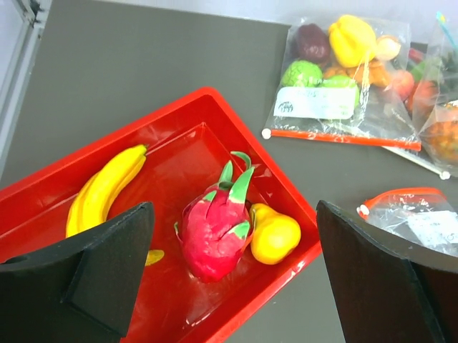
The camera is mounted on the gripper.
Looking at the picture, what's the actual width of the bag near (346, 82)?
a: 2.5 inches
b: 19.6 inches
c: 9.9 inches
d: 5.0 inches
c: 9.9 inches
